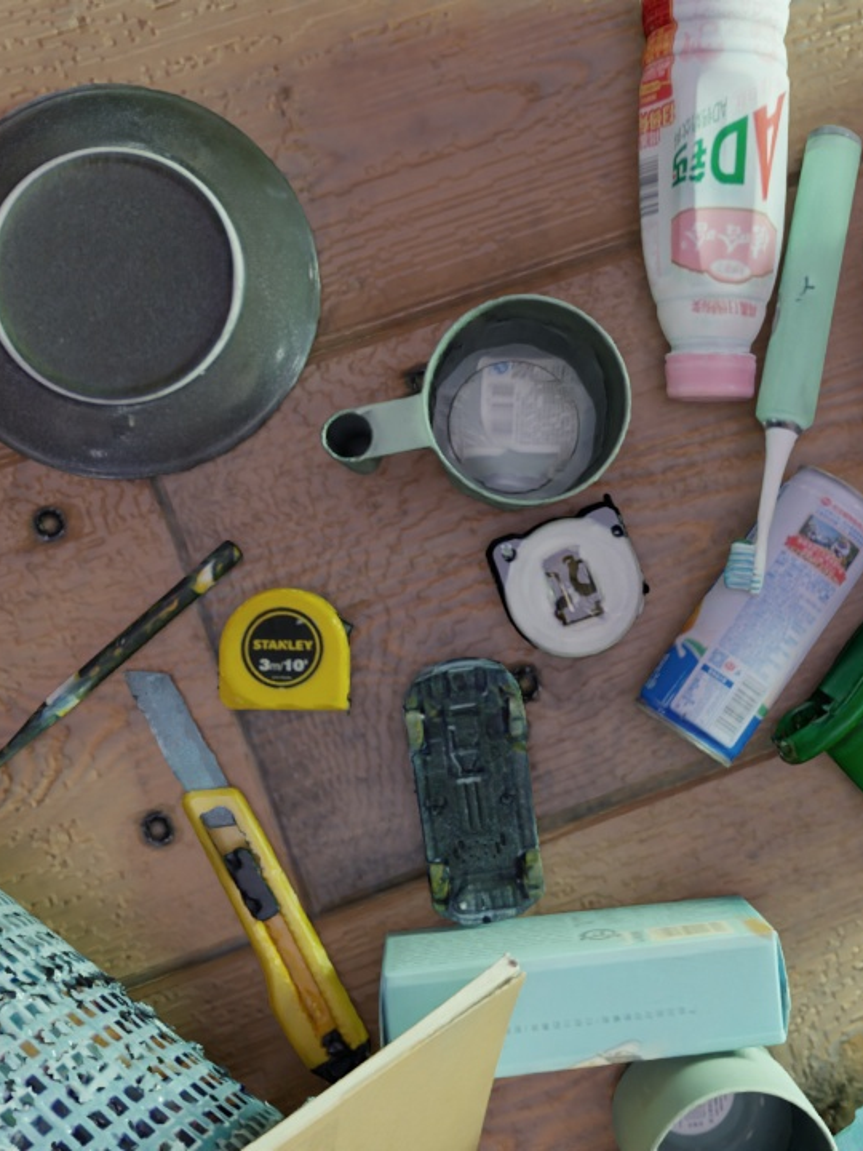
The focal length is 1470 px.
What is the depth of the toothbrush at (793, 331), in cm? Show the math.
Edge pixels: (838, 127), (752, 591)
True size across the view ~ 21.2 cm
Size in the image = sqrt((838 - 752)**2 + (591 - 127)**2) = 472 px
Distance = focal length * true size / size in the image = 1470 * 21.2 / 472 = 66.0 cm
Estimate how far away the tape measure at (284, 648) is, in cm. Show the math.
Edge pixels: (218, 648), (350, 648)
True size across the view ~ 5.9 cm
Size in the image = 350 - 218 = 132 px
Distance = focal length * true size / size in the image = 1470 * 5.9 / 132 = 65.7 cm
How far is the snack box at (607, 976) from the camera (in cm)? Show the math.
Edge pixels: (378, 1012), (786, 966)
True size across the view ~ 18.1 cm
Size in the image = sqrt((786 - 378)**2 + (1012 - 966)**2) = 411 px
Distance = focal length * true size / size in the image = 1470 * 18.1 / 411 = 64.7 cm
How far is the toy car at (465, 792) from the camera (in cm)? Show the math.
Edge pixels: (458, 660), (495, 921)
True size across the view ~ 11.9 cm
Size in the image = sqrt((495 - 458)**2 + (921 - 660)**2) = 264 px
Distance = focal length * true size / size in the image = 1470 * 11.9 / 264 = 66.3 cm
